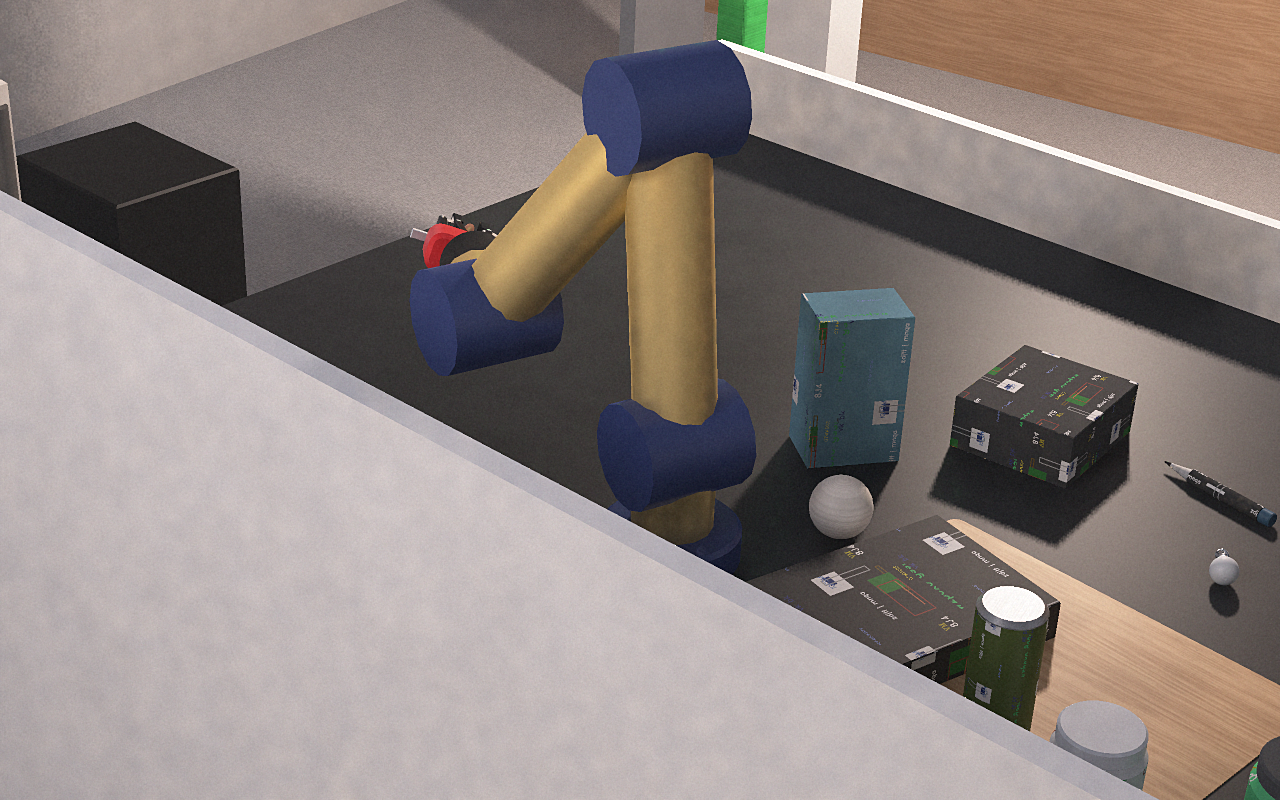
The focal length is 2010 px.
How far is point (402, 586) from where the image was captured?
1308 mm

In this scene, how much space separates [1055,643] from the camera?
5.423ft

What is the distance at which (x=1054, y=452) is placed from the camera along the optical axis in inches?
73.33

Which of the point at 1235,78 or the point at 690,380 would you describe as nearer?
the point at 690,380

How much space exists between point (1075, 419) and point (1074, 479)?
5.7 centimetres

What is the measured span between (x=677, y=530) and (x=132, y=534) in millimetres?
447

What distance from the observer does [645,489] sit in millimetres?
1648

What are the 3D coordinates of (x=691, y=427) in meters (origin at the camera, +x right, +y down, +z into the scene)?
(0.042, 0.023, 1.649)

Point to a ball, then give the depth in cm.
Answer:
(841, 507), 174.6 cm

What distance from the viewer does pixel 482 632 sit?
1263mm

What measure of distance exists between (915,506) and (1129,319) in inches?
19.30

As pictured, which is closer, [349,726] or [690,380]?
[349,726]

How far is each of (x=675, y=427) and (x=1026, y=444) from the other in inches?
16.03

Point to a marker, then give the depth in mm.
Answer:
[1226, 495], 1851 mm

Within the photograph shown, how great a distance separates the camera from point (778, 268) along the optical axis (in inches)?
89.39

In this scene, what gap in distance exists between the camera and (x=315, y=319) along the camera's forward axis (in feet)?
6.94

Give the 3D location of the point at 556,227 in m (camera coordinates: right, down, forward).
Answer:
(-0.067, -0.139, 1.622)

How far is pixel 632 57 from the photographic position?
154.8 cm

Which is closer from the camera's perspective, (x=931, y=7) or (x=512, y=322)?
(x=512, y=322)
